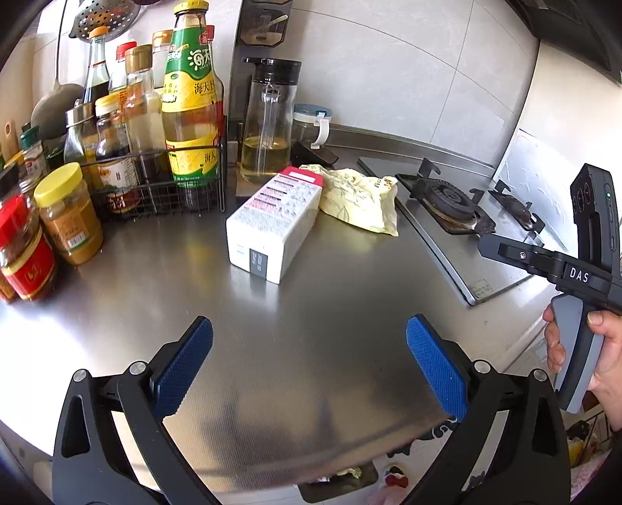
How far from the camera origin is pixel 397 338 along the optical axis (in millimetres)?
214

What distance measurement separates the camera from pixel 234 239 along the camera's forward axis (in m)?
0.213

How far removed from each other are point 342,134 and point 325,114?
15.5 cm

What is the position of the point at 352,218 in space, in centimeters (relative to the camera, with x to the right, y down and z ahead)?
(5.6, -4.3, 32.4)

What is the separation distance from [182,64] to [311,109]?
0.959 feet

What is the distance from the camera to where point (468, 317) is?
245 millimetres

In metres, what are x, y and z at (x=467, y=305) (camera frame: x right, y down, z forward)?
(0.204, 0.073, 0.259)

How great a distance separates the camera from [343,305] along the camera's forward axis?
233mm

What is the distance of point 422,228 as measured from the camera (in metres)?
0.345

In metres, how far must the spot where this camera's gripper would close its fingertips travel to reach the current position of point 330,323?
0.094

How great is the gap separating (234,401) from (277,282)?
122 millimetres

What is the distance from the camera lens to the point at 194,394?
145mm

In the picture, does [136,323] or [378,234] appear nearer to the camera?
[136,323]

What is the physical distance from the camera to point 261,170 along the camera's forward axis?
33.8 centimetres

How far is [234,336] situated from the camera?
18.9 cm

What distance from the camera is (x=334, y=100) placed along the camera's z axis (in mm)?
491

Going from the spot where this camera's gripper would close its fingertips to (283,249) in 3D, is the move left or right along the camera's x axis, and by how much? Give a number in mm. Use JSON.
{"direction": "left", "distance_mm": 23}

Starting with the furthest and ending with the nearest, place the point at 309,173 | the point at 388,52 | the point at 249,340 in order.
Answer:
the point at 388,52 → the point at 309,173 → the point at 249,340

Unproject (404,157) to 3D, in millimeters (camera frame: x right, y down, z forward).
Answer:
(274, -270, 626)

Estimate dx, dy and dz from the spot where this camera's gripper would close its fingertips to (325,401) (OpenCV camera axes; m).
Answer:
(0.011, 0.086, 0.032)

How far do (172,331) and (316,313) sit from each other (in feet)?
0.448

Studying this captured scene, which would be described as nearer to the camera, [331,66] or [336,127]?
[331,66]

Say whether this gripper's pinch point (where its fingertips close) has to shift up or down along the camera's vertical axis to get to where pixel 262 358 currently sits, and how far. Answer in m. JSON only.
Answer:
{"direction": "down", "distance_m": 0.055}

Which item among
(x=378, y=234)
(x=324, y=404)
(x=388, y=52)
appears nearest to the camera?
(x=324, y=404)

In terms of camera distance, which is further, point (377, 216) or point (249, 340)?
point (377, 216)

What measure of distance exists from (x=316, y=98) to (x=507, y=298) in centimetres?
56.1

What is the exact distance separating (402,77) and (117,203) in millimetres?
670
